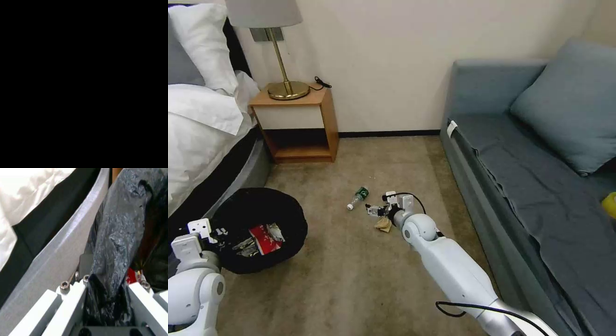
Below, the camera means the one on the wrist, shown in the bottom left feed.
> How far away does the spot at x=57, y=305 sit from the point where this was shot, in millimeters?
around 81 millimeters
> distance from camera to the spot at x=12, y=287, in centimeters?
around 34.4 centimeters
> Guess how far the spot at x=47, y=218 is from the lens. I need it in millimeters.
around 403 millimeters
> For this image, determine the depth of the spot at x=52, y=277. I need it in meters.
around 0.451 meters
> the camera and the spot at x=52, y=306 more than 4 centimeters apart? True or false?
true
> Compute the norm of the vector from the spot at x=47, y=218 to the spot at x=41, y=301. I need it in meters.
around 0.358 meters
